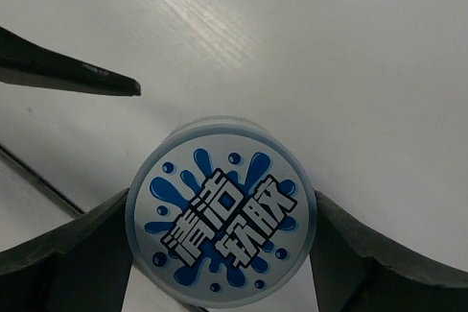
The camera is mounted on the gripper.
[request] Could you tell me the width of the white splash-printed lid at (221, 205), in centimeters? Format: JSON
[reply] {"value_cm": 6.2}
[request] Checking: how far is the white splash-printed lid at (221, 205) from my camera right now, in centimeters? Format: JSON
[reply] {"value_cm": 12.4}
